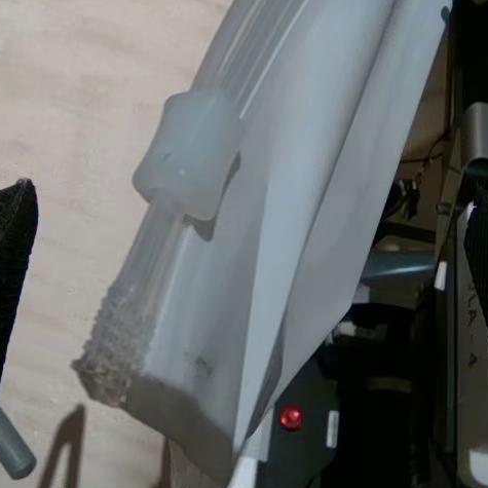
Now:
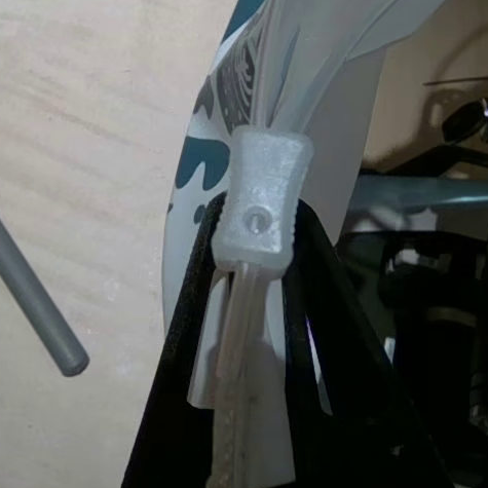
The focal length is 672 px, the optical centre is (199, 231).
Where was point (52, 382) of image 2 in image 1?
[2, 485]
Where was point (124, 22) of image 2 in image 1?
[60, 136]
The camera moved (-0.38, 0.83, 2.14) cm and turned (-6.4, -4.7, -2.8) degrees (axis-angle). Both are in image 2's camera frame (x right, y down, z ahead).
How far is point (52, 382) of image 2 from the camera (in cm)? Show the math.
In image 1: (2, 485)
Lens distortion: small
Corrected for the turn = (2, 485) rotated by (6.4, 4.7, 2.8) degrees = (56, 390)
Shift in y = 390 - 382 = 8 px, too small to triangulate
Estimated depth: about 23.1 cm
